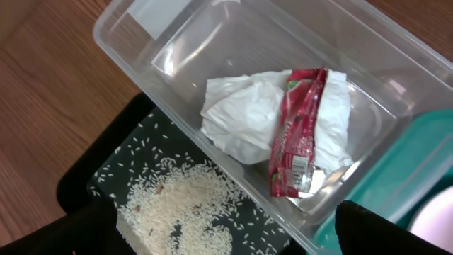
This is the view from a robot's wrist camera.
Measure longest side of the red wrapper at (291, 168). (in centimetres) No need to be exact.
13cm.
